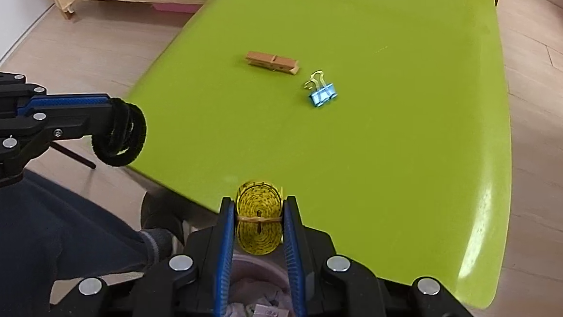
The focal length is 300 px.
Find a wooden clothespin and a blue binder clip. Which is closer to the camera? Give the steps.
Wooden clothespin: pixel (268, 61), depth ≈ 32.2 cm
Blue binder clip: pixel (324, 91), depth ≈ 29.1 cm
Depths: 29.1 < 32.2
Answer: blue binder clip
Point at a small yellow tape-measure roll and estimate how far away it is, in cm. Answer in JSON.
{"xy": [257, 201], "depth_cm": 11.6}
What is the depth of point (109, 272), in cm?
36.3
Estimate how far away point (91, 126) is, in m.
0.147
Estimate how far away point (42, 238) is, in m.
0.245
